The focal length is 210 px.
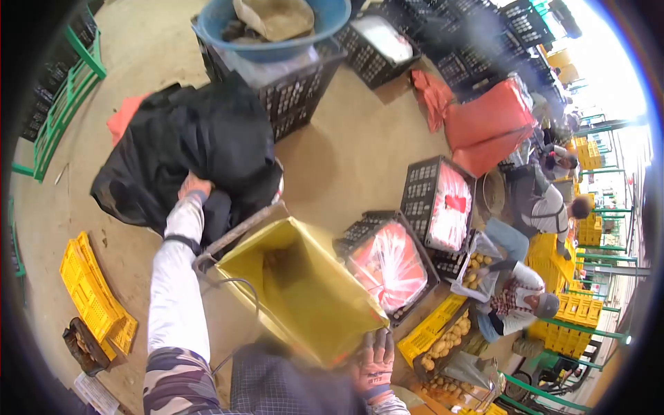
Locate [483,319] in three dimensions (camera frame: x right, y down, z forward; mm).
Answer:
(1224, 894, 1286)

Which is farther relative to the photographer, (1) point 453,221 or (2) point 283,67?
(1) point 453,221

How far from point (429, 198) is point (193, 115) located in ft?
3.518

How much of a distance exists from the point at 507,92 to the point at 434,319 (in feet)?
5.315

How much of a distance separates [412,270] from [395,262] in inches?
4.75

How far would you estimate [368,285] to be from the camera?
2.955ft

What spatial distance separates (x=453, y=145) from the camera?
137.0cm

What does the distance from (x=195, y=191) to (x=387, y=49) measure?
119.3 centimetres

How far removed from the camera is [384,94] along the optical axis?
48.74 inches

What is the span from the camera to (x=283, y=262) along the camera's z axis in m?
0.945

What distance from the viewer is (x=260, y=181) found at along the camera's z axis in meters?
0.511

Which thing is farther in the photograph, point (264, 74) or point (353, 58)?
point (353, 58)

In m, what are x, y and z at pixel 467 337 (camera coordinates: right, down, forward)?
(1.103, 1.053, 1.312)

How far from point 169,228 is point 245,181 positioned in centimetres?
22.3

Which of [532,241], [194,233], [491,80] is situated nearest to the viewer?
[194,233]

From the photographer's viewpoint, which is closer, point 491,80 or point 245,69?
point 245,69

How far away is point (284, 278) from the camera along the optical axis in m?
0.826

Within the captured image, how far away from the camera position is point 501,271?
1.220 metres

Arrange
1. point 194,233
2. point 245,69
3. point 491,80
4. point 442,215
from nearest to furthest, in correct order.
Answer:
point 194,233 < point 245,69 < point 442,215 < point 491,80

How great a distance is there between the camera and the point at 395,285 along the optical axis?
93.4 cm

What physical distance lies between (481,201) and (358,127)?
1.205 metres

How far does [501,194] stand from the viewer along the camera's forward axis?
146.2 centimetres

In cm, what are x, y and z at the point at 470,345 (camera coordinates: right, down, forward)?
(123.5, 122.8, 137.8)
